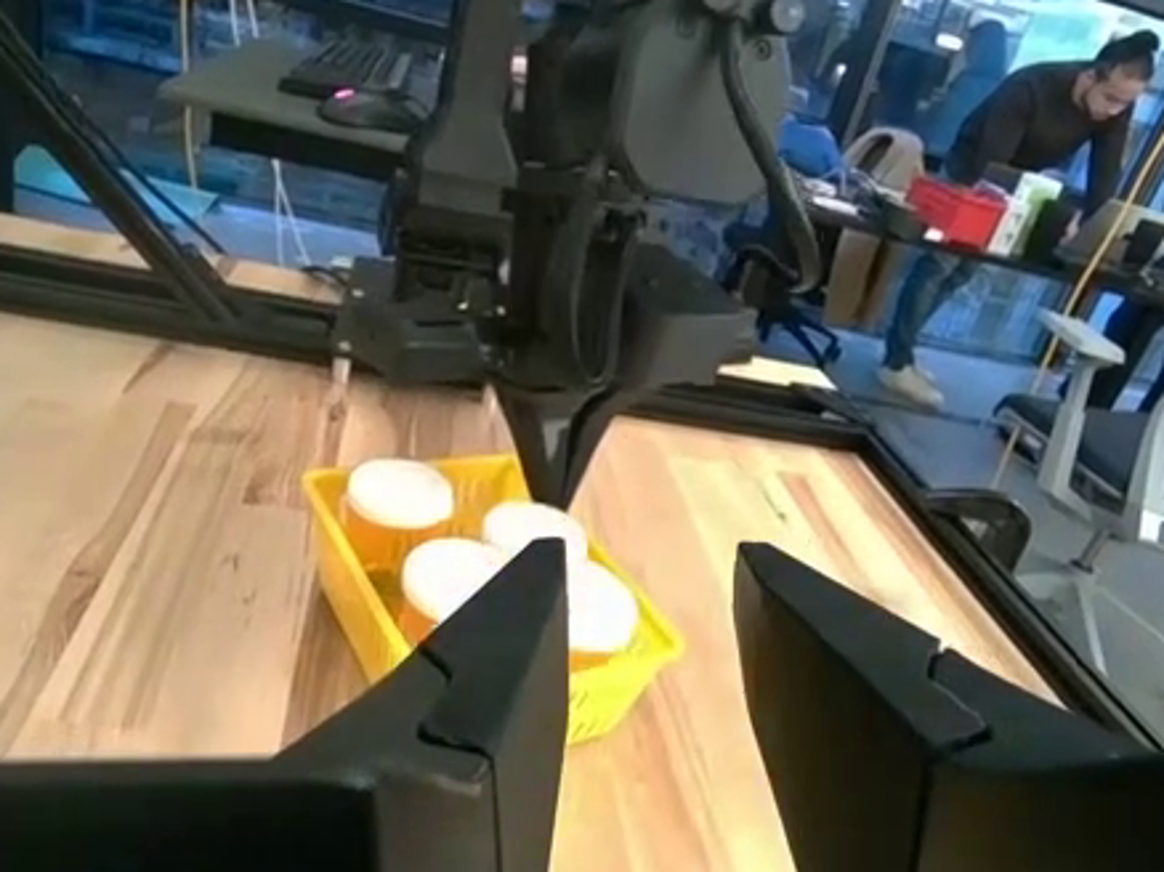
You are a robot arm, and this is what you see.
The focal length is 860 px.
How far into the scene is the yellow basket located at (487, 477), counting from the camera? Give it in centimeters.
43.5
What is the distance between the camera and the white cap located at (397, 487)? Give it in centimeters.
36.9
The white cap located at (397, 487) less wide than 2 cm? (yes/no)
no
